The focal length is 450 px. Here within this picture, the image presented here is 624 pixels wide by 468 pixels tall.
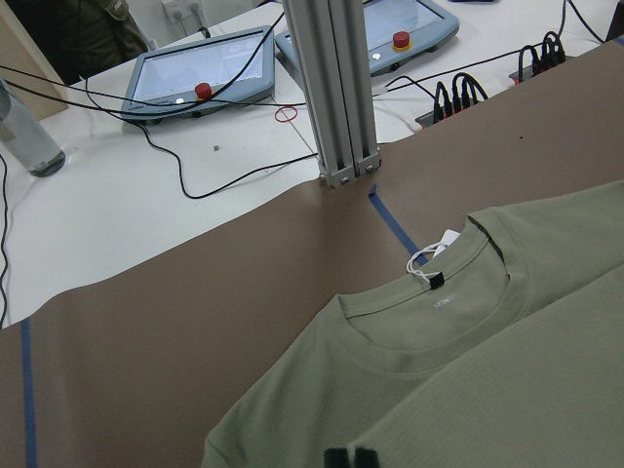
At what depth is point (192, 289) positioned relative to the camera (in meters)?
0.47

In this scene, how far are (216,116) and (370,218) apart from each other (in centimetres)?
46.6

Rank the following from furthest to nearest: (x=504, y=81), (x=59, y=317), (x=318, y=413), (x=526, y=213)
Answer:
(x=504, y=81)
(x=59, y=317)
(x=526, y=213)
(x=318, y=413)

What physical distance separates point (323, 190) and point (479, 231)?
0.579 ft

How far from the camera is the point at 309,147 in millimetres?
733

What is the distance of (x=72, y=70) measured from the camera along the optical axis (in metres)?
1.26

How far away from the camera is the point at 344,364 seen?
391 mm

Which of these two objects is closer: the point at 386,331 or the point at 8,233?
the point at 386,331

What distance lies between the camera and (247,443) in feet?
1.20

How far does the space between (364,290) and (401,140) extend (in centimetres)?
21.0

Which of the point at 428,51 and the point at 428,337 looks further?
the point at 428,51

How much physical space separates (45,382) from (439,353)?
37.5 cm

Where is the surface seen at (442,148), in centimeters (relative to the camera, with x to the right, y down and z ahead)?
(15.1, -9.8, 52.7)

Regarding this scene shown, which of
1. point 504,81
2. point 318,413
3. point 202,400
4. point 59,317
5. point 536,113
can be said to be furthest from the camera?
point 504,81

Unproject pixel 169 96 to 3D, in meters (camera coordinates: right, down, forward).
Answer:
(-0.267, -0.254, 0.837)

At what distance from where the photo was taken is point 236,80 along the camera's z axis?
0.83m

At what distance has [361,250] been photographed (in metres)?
0.46

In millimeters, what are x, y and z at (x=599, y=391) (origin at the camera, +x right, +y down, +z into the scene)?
(193, 108, 304)

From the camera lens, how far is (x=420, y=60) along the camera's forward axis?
0.81m

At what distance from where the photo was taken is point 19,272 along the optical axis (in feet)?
2.25

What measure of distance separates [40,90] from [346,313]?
2.740 feet

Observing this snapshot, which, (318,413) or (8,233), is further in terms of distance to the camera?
(8,233)

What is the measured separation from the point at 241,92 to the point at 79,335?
0.51m
